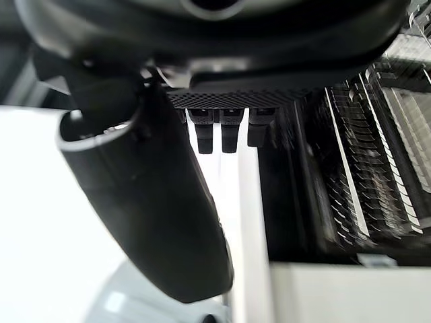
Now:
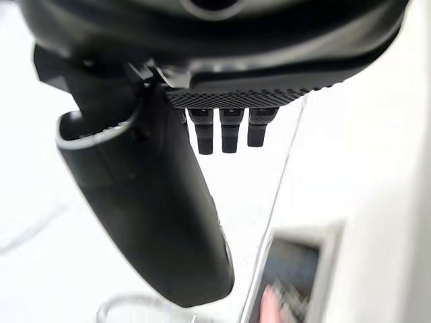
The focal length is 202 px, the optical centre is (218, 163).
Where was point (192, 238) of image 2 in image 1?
on the gripper
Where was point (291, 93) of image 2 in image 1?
on the gripper
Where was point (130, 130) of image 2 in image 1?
on the gripper
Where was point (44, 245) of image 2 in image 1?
out of view
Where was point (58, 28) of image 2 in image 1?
on the gripper
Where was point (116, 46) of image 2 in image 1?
on the gripper
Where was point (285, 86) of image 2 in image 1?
on the gripper
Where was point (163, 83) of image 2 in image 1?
on the gripper
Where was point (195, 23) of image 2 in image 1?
on the gripper
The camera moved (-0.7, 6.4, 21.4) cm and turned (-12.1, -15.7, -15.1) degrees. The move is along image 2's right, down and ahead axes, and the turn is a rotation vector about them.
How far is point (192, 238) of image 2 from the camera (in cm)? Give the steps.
Same point in image 1: it moves with the camera, so can't triangulate
Depth ≈ 6.7 cm
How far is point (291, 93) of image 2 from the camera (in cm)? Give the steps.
Same point in image 1: it moves with the camera, so can't triangulate
Depth ≈ 6.7 cm
